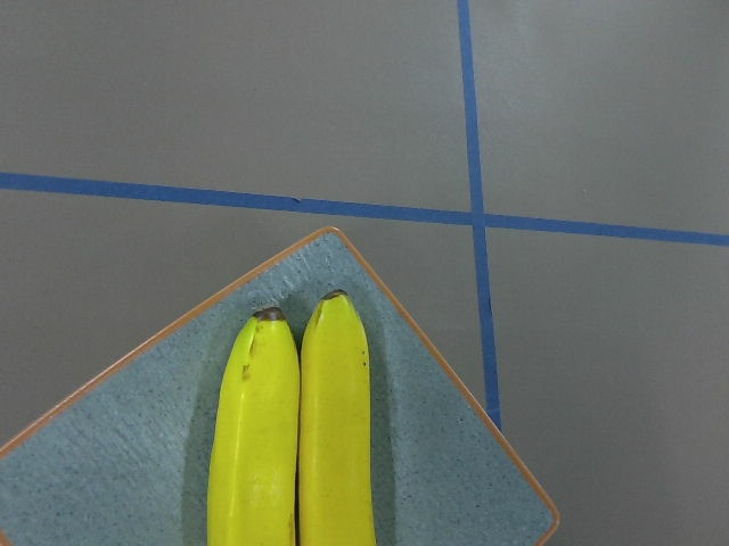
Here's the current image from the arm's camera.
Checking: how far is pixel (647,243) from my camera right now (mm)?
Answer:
~434mm
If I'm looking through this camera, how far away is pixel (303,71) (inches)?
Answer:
~15.2in
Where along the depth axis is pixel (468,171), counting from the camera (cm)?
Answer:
~40.3cm
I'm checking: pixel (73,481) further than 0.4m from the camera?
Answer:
No
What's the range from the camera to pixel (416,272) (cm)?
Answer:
~37.3cm
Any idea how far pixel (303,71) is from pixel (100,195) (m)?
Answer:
~0.165m
